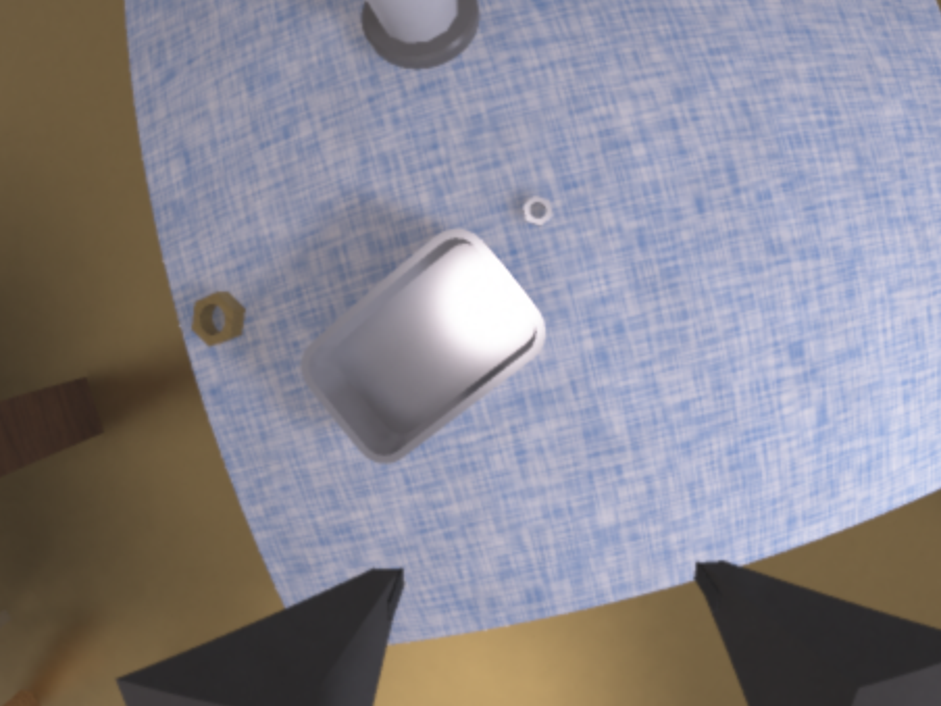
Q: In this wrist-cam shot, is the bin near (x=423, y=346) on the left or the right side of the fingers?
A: left
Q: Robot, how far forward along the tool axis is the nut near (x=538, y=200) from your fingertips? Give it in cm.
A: 27.8 centimetres
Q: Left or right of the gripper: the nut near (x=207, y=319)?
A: left
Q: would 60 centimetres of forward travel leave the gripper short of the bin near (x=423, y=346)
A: no
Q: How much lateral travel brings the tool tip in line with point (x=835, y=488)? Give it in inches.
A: 11.1 inches to the right
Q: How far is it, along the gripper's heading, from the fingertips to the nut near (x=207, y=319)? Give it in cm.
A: 29.0 centimetres
